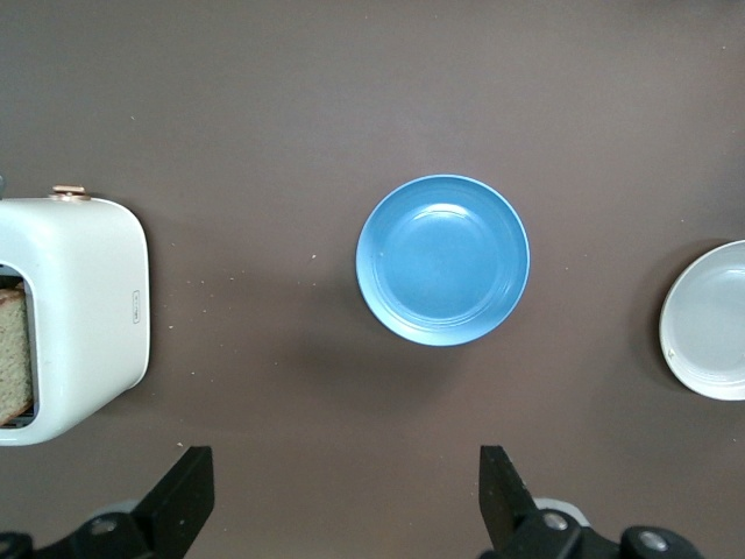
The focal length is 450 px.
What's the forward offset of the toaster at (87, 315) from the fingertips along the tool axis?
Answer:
26.0cm.
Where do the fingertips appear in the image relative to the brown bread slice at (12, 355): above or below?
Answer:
Below.
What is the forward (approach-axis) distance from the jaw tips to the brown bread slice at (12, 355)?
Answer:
21.8cm.
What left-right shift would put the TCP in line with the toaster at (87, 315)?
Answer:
26.3cm to the left.
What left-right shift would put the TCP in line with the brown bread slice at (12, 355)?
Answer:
30.3cm to the left.
